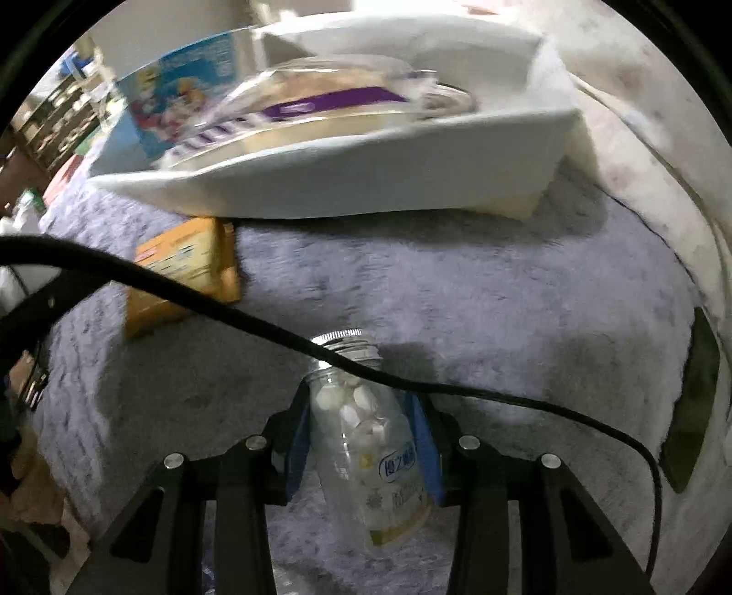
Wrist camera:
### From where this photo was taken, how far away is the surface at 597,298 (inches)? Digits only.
5.7

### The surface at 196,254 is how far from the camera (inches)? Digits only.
6.9

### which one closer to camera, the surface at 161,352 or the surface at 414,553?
surface at 414,553

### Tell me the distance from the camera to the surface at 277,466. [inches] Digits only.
2.8

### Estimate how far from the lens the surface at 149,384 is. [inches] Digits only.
6.0

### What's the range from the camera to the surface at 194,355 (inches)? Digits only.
6.1

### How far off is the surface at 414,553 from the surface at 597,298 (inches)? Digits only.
7.6

